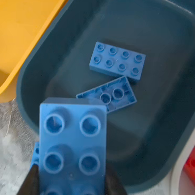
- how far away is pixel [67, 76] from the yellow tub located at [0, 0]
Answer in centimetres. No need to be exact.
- approximately 17 cm
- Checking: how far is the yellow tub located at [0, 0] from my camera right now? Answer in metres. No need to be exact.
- approximately 0.26 m
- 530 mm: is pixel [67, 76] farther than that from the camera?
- no
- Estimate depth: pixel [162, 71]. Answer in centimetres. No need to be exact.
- approximately 24 cm
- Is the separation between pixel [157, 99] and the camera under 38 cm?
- yes
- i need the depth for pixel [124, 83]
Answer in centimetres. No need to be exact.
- approximately 22 cm
